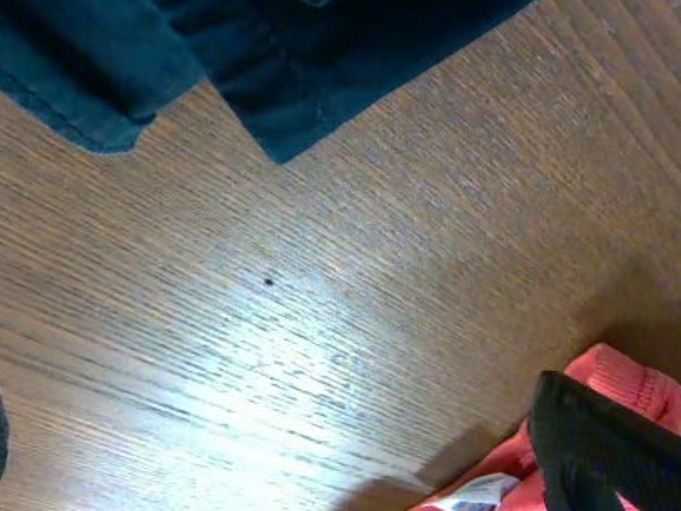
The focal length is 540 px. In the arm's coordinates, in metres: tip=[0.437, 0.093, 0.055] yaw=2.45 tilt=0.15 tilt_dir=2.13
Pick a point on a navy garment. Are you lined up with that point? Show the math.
Navy garment: pixel (100, 4)
Spot straight below the gripper: (235, 222)
Offset right in the image ≈ -0.023 m
Offset up in the image ≈ 0.063 m
Image right, in the arm's axes = (cos(yaw), sin(yaw)) = (cos(2.45), sin(2.45)) = (-0.770, 0.638)
Image up, in the arm's axes = (-sin(yaw), cos(yaw)) = (-0.638, -0.770)
Move = offset right · image right + offset up · image up = -0.023 · (-0.770, 0.638) + 0.063 · (-0.638, -0.770) = (-0.022, -0.063) m
New position = tip + move = (0.437, 0.093) + (-0.022, -0.063) = (0.415, 0.030) m
Length of the move = √((-0.022)² + (-0.063)²) = 0.067 m
Lined up (within 0.02 m)? 0.067 ≥ 0.02, so no
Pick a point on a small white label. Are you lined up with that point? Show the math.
Small white label: pixel (494, 483)
Spot straight below the gripper: (235, 222)
Offset right in the image ≈ 0.102 m
Offset up in the image ≈ -0.127 m
Image right, in the arm's axes = (cos(yaw), sin(yaw)) = (cos(2.45), sin(2.45)) = (-0.770, 0.638)
Image up, in the arm's axes = (-sin(yaw), cos(yaw)) = (-0.638, -0.770)
Move = offset right · image right + offset up · image up = 0.102 · (-0.770, 0.638) + (-0.127) · (-0.638, -0.770) = (0.002, 0.163) m
New position = tip + move = (0.437, 0.093) + (0.002, 0.163) = (0.439, 0.256) m
Length of the move = √(0.002² + 0.163²) = 0.163 m
Lined up (within 0.02 m)? 0.163 ≥ 0.02, so no
